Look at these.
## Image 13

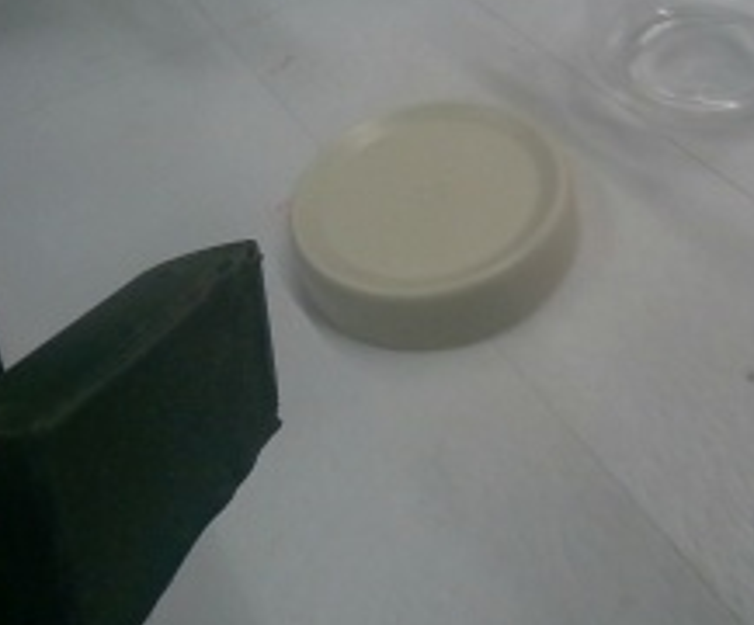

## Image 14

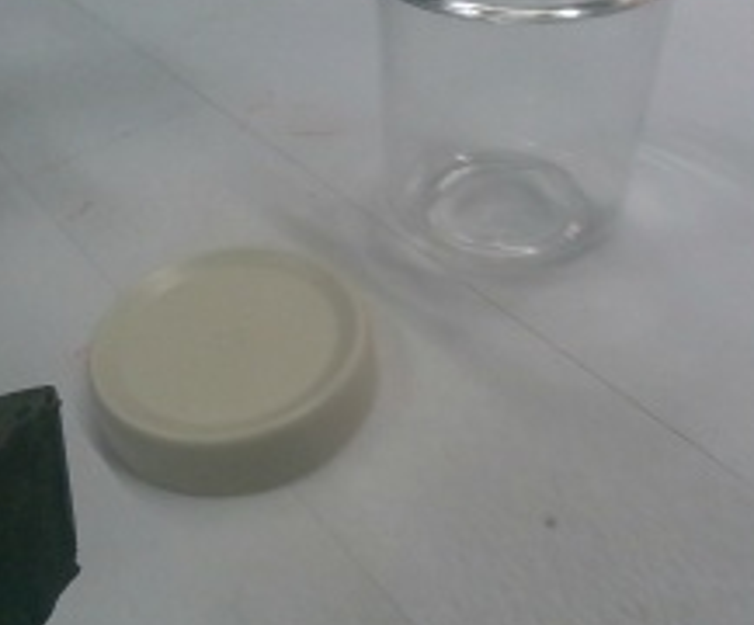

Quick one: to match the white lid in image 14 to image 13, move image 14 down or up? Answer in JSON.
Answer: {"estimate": "up"}
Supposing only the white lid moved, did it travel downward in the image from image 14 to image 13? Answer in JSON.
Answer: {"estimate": "no"}
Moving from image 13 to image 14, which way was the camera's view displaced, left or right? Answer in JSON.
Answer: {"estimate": "right"}
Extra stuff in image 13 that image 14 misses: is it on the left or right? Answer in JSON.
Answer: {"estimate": "left"}
